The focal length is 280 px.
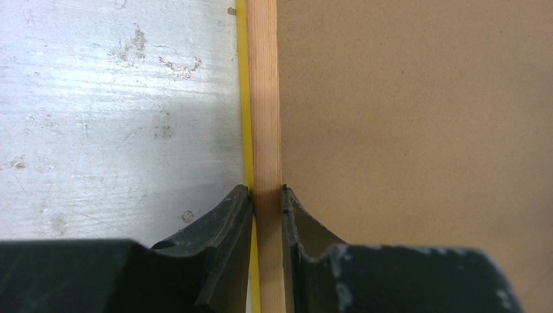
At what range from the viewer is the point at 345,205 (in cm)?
17.2

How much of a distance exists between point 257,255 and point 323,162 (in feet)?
0.206

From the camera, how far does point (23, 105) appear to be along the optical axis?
12.0 centimetres

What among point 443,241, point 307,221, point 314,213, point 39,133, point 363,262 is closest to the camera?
point 363,262

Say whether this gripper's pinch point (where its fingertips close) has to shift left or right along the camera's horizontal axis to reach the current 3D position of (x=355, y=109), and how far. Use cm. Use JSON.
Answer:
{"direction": "right", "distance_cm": 5.2}

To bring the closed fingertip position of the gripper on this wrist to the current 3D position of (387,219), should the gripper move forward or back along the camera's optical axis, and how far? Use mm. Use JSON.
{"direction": "forward", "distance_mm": 36}

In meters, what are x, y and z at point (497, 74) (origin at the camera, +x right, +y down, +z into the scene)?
(0.158, -0.061, 0.199)

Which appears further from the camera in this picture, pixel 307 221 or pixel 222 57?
pixel 222 57

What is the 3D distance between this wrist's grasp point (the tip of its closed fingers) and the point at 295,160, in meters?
0.025

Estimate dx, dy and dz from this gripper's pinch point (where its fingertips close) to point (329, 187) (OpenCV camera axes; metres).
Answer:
(0.037, -0.001, 0.017)

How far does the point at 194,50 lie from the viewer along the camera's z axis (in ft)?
0.455

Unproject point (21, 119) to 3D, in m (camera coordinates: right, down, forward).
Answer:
(-0.109, -0.018, 0.120)

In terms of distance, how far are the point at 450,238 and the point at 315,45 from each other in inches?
6.81

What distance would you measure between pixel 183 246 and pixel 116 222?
8.9 centimetres

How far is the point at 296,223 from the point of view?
0.303ft

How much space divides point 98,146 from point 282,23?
10.8 cm

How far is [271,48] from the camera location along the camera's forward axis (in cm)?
13.7

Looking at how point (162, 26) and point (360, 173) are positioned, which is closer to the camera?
point (162, 26)

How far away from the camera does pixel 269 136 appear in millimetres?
142

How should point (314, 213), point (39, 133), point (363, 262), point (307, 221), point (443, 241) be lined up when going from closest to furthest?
point (363, 262)
point (307, 221)
point (39, 133)
point (314, 213)
point (443, 241)

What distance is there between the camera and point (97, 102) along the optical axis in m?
0.128

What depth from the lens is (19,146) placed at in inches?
4.77

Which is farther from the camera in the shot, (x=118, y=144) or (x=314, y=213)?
(x=314, y=213)

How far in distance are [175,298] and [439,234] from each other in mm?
210

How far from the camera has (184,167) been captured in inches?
5.73

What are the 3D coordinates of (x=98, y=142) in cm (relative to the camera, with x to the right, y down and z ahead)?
(-8.2, -0.8, 13.1)

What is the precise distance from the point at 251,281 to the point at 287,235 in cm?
8.8
